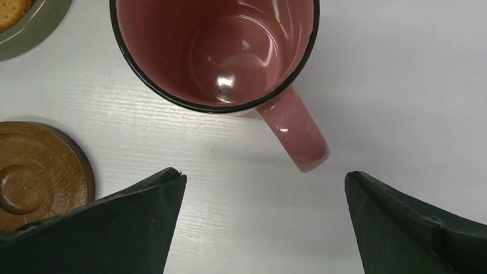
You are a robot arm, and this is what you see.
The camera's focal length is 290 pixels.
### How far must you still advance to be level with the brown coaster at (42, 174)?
4.1 centimeters

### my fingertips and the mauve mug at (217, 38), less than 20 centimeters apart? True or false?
true

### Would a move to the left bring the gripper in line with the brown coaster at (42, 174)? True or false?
true

